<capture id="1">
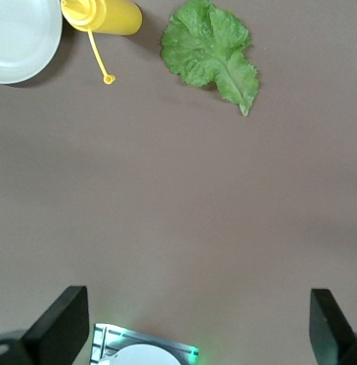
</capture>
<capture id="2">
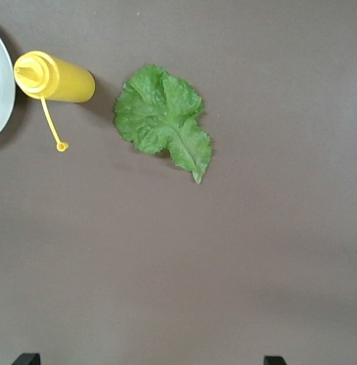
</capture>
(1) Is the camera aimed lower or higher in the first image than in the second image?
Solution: lower
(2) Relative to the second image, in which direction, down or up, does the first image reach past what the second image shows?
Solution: down
